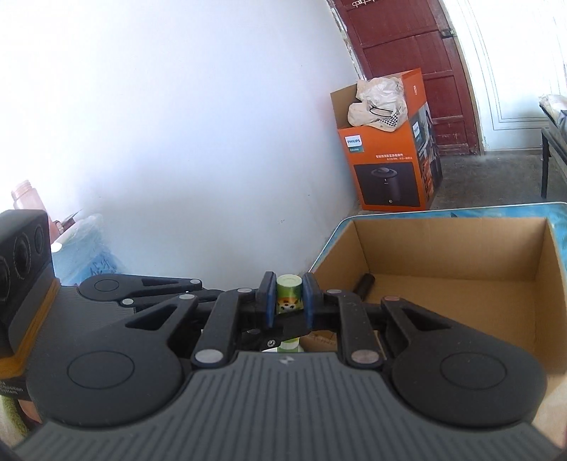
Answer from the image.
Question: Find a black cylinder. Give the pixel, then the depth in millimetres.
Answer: 365,284, 413 mm

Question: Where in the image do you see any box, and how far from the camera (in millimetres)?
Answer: 457,245, 324 mm

